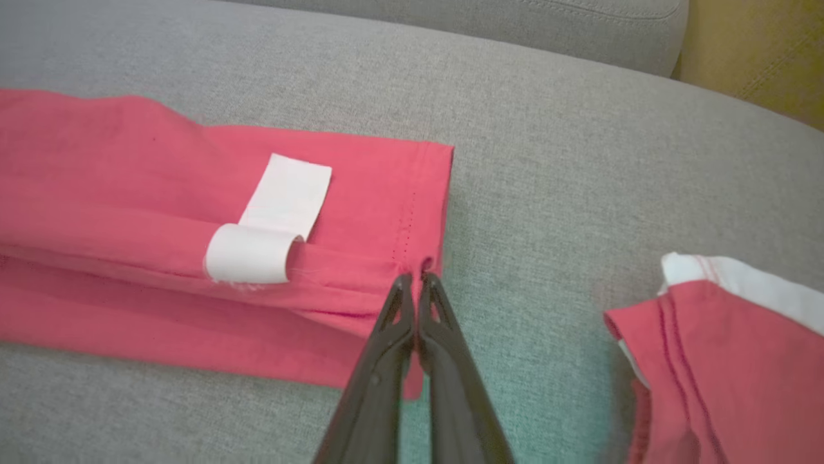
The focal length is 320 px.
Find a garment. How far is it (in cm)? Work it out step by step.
Location: (127, 181)
Edges: (195, 366), (227, 126)
Span in pixels = √((227 − 195)² + (366 − 126)²) = 242 px
True span ≈ 11.1 cm
Depth = focal length × true span ÷ span in pixels = 320 × 11.1 ÷ 242 = 14.7 cm
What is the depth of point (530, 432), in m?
0.122
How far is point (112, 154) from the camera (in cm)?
14.3
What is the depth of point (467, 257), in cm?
14.6
